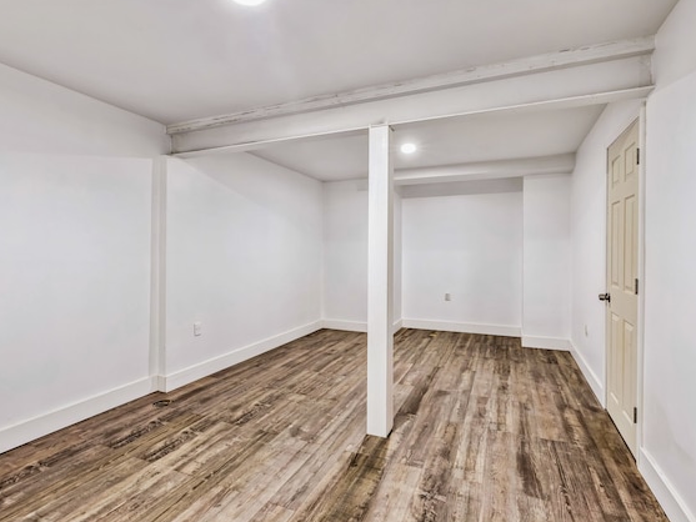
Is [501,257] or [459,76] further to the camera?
[501,257]

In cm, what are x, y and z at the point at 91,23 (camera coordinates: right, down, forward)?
(-129, -120, 183)

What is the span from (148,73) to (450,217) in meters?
4.44

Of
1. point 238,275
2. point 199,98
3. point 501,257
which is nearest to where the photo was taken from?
point 199,98

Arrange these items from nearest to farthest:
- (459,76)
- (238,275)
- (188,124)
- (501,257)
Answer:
(459,76) < (188,124) < (238,275) < (501,257)

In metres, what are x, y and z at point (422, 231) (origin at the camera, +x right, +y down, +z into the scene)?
(1.20, -0.47, 5.85)

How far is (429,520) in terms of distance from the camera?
1727mm

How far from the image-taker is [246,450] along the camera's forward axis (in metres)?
2.34

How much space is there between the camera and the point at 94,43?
201 centimetres

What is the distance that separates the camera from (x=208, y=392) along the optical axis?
3.27 metres

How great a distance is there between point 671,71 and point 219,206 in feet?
11.8

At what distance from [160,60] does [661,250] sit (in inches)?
116

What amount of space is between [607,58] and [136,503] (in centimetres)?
340

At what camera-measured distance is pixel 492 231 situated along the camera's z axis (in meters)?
5.45

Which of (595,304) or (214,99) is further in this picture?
(595,304)

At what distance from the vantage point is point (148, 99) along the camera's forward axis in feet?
9.03

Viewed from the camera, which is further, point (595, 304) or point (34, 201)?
point (595, 304)

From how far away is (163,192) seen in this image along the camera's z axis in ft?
10.7

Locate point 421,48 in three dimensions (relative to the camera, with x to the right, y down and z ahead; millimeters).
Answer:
(412, -1189, 2034)

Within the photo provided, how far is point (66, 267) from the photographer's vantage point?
8.60ft

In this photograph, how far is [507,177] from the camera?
510cm

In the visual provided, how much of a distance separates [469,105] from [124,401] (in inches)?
136

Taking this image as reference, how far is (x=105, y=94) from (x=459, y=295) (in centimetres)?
492
